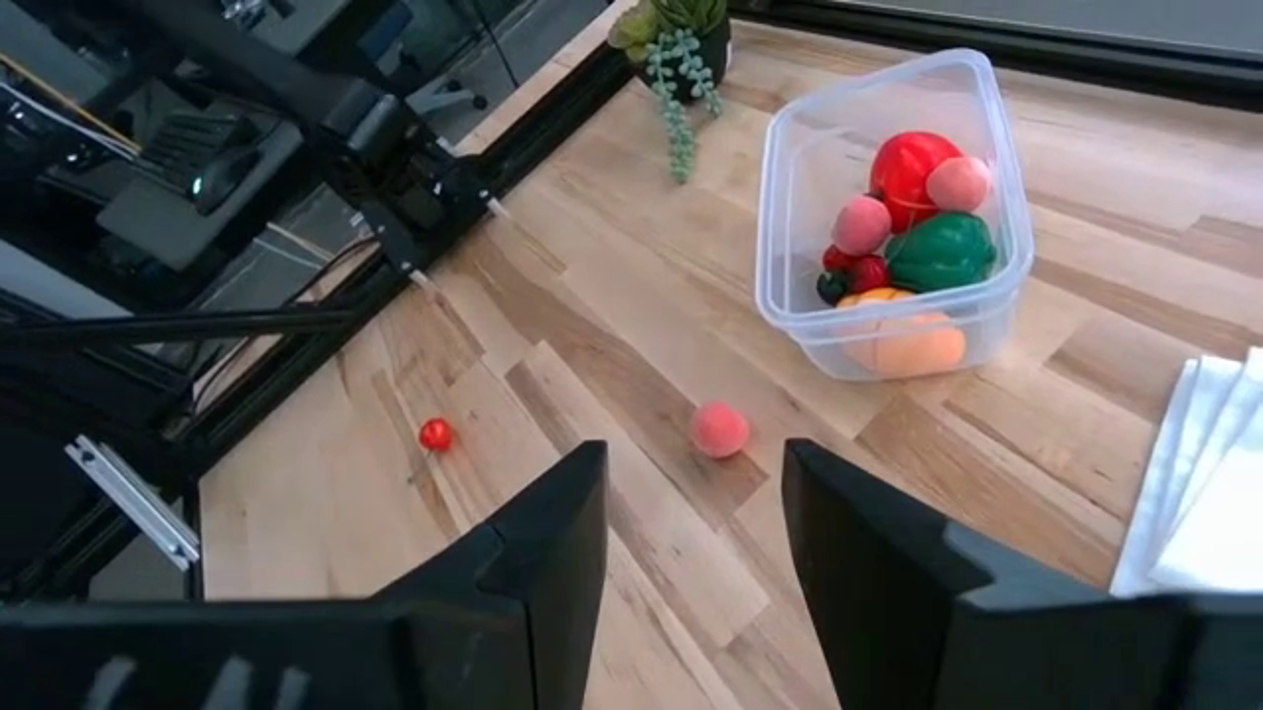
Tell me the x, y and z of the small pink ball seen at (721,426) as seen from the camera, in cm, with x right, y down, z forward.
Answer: 4.3, 4.0, 36.7
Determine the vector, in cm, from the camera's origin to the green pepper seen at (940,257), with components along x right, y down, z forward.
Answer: 15.3, -5.1, 33.3
